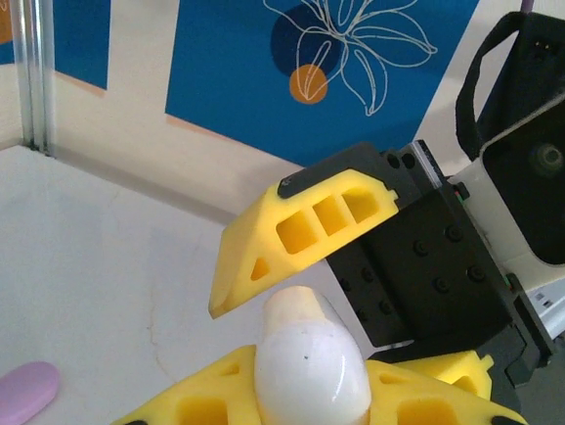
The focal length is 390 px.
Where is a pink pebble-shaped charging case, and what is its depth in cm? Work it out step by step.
Position in the image: (29, 387)
Edges: (29, 363), (29, 418)
Apparent span = 418 - 363 = 55 px
Real span ≈ 4.7 cm
Depth = focal length * real span / apparent span = 390 * 4.7 / 55 = 33.3 cm
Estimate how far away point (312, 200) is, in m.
0.11
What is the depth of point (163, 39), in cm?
61.8
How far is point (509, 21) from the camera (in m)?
0.18
